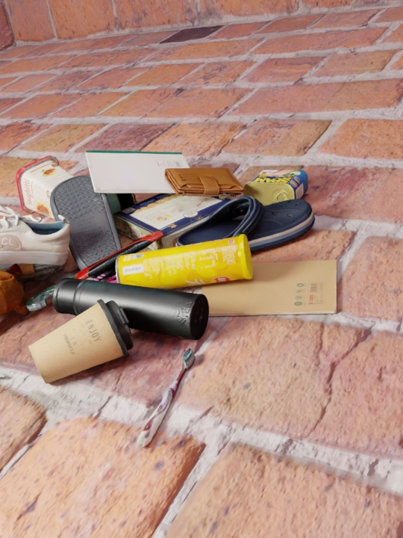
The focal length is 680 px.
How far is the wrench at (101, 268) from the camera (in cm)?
117.8
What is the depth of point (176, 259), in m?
1.07
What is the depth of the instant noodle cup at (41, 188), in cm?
152.0
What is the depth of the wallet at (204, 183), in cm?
131.3
